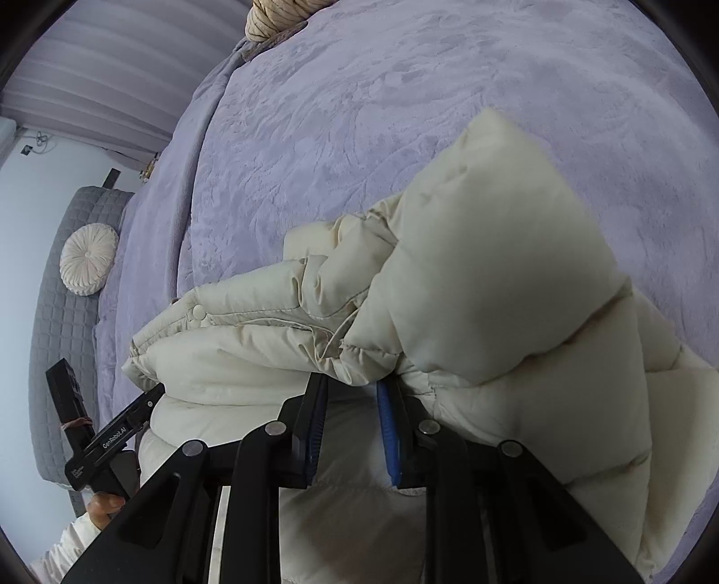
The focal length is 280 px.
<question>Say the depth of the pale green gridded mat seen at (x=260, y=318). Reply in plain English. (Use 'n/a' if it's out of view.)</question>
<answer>n/a</answer>
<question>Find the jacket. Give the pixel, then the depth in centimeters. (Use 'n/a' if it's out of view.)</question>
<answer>(x=494, y=269), 6.0 cm</answer>
